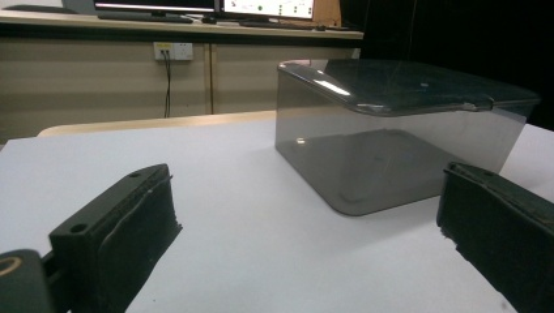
[request] Which is nearer to us in this shot, pixel [299, 116] or the box located at [392, 137]?
[reply] the box located at [392, 137]
[request] Identify whichever of pixel [502, 149] and the wall socket located at [174, 51] lies farther from the camera.
[reply] the wall socket located at [174, 51]
[request] Estimate the distance from the camera to pixel [386, 127].
[reply] about 20.9 cm
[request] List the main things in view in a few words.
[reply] Gripper jaws, clear box, white table, monitors, wall socket
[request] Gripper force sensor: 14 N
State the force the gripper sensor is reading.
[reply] The gripper force sensor reads 14 N.
[request] At what distance from the camera does pixel [167, 148] appear?
[reply] about 33.9 cm
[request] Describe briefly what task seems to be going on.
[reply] Reaching toward a container with an open gripper
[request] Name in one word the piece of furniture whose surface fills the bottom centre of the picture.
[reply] Table
